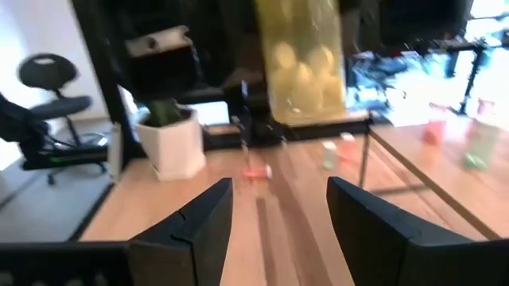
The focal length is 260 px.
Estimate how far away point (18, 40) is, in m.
2.52
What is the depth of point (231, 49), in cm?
13.7
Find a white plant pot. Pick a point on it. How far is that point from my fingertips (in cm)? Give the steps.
Where the fingertips would meet: at (284, 187), depth ~ 10.9 cm
White plant pot: at (172, 142), depth ~ 54.6 cm
Forward = object depth - fingertip depth = 54.6 - 10.9 = 43.7 cm
Right of the fingertips ~ -19.5 cm
Down from the fingertips ~ -2.0 cm
Distance = sqrt(forward**2 + right**2 + down**2) = sqrt(43.7**2 + (-19.5)**2 + (-2.0)**2) = 47.9 cm
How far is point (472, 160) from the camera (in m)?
0.32
